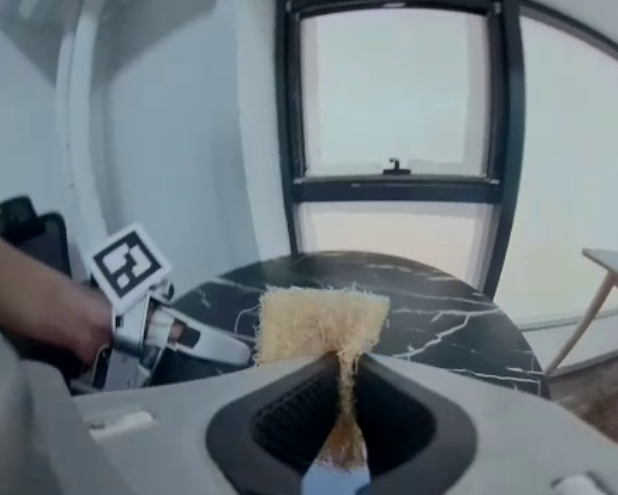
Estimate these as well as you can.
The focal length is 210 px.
> Measure pixel <405, 171> to pixel <480, 216>, straight line. Measure in cm. Reply in plain English.
40.5cm or so.
> Camera distance of pixel <291, 89>, in cm? Reply in plain English.
72.8cm.
> What's the range from the camera to pixel <405, 171>, in cm? Reply in plain English.
I'd estimate 77.6cm.
> I need to know: is pixel <480, 216> over 200cm from the camera? Return a boolean.
false
> Where along the depth axis is pixel <223, 161>, counting from the camera, in cm? Reply in plain English.
Close to 61.9cm.
> Going by depth from the camera, is pixel <249, 81> the nearer one relative to pixel <277, 86>? Return a boolean.
true
> Can you tell how far pixel <306, 236> is from the camera, in cm? Reply in plain English.
102.8cm from the camera.
